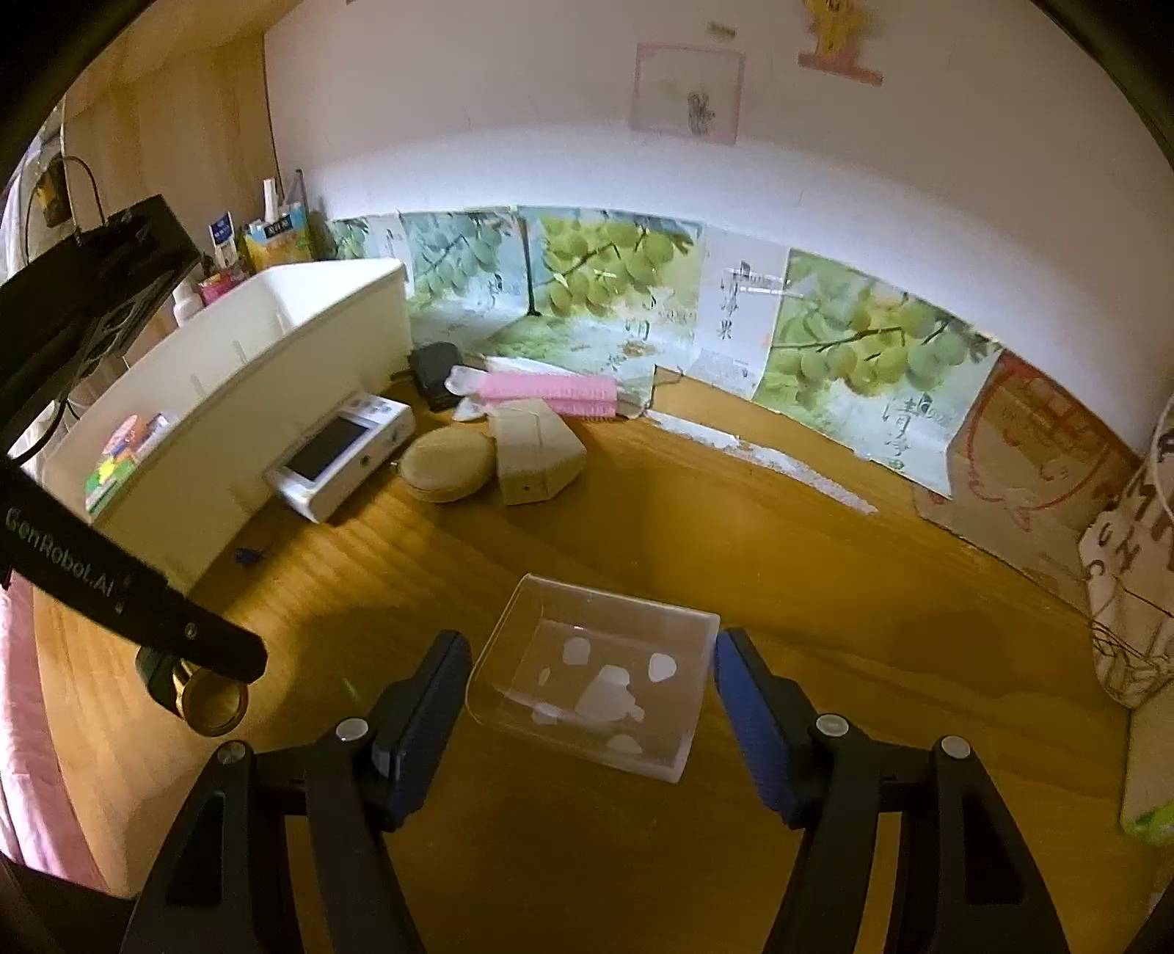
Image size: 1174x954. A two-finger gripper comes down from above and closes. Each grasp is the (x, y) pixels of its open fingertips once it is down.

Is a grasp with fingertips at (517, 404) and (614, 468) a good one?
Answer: No

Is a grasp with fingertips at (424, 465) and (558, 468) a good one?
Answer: No

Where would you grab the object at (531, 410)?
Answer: [[482, 423], [497, 519]]

